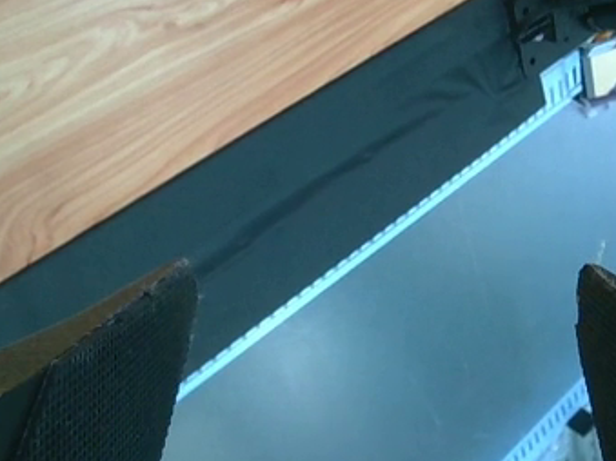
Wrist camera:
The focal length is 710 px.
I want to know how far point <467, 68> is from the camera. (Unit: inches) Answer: It's roughly 19.1 inches from the lens.
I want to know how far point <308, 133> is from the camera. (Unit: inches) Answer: It's roughly 16.9 inches from the lens.
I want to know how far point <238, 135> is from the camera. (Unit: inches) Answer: It's roughly 16.0 inches from the lens.
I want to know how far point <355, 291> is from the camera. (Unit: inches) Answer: It's roughly 19.7 inches from the lens.
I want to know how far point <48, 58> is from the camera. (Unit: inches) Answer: It's roughly 13.1 inches from the lens.
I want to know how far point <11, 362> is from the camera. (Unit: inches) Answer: It's roughly 3.8 inches from the lens.
